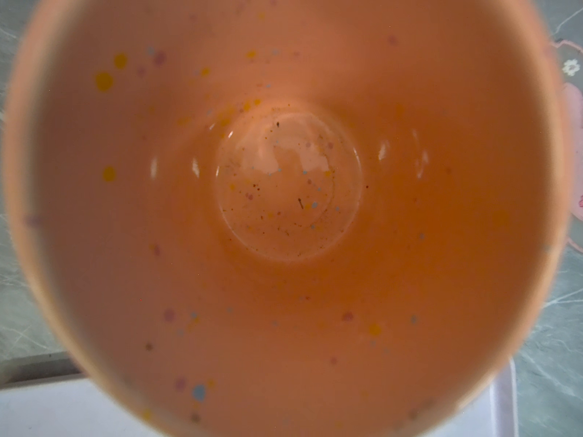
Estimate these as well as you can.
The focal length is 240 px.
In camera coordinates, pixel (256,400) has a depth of 54 mm.
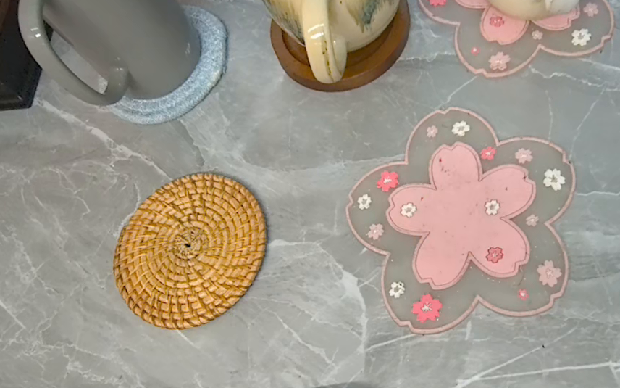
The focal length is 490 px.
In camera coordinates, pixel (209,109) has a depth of 424 mm.
